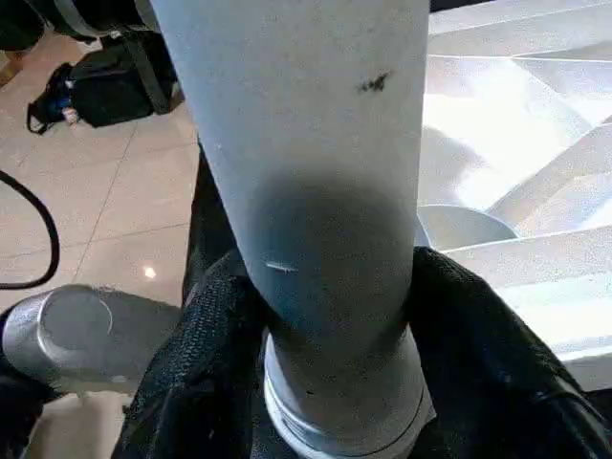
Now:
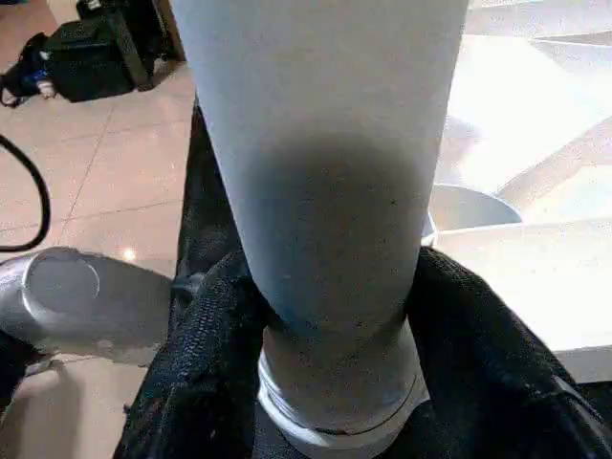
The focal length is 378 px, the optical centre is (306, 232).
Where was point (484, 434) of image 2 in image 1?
on the gripper
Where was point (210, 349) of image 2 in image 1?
on the gripper
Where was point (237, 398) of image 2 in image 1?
on the gripper
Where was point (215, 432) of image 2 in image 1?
on the gripper
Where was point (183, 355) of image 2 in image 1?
on the gripper
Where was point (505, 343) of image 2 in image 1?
on the gripper
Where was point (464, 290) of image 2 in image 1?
on the gripper
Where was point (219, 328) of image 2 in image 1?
on the gripper
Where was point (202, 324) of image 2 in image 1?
on the gripper
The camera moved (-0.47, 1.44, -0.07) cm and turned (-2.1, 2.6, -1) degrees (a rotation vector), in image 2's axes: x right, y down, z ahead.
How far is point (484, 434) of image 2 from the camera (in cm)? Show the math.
Match in image 1: it moves with the camera, so can't triangulate
Depth ≈ 6.7 cm
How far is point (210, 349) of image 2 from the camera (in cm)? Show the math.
Match in image 1: it moves with the camera, so can't triangulate
Depth ≈ 7.2 cm
